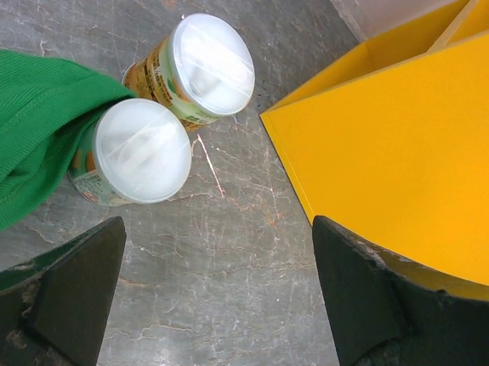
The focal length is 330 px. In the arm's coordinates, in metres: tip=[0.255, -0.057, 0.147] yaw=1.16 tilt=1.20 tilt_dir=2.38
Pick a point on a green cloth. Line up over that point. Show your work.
Green cloth: pixel (4, 139)
Where the gripper would land: (98, 232)
Error right in the picture ≈ -0.073 m
Error up in the picture ≈ 0.049 m
Picture right, in the arm's axes = (cos(yaw), sin(yaw)) = (cos(1.16), sin(1.16)) = (0.399, 0.917)
Picture up, in the arm's axes = (-sin(yaw), cos(yaw)) = (-0.917, 0.399)
Move = error right × picture right + error up × picture up = -0.073 × (0.399, 0.917) + 0.049 × (-0.917, 0.399) = (-0.074, -0.047) m
Target = tip + move = (0.255, -0.057) + (-0.074, -0.047) = (0.181, -0.104) m
Length of the move = √((-0.074)² + (-0.047)²) = 0.088 m
Lined up before the move (within 0.02 m)? 0.088 ≥ 0.02, so no
